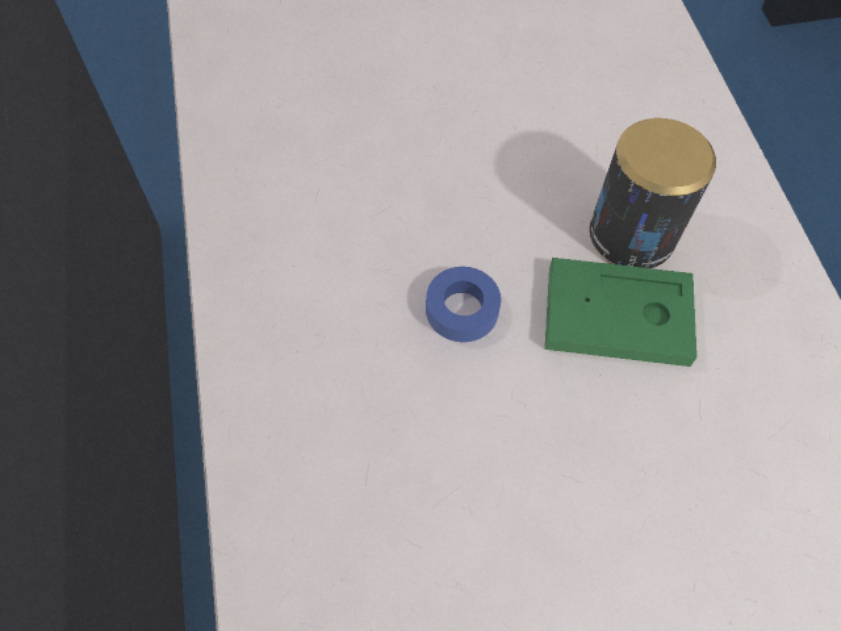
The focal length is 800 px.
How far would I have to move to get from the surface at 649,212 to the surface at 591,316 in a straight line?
~9.1 centimetres

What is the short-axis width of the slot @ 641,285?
~1.2 centimetres

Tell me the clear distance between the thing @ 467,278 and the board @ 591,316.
~3.9 centimetres

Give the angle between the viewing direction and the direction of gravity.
~29 deg

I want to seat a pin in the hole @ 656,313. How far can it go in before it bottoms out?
~0.7 centimetres

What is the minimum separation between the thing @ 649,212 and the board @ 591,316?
~0.5 centimetres

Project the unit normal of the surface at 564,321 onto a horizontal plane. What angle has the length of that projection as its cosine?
~90 deg

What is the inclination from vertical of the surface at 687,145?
~90 deg

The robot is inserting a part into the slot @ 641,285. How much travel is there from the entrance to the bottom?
~0.3 centimetres

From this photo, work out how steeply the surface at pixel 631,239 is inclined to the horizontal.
~90 deg

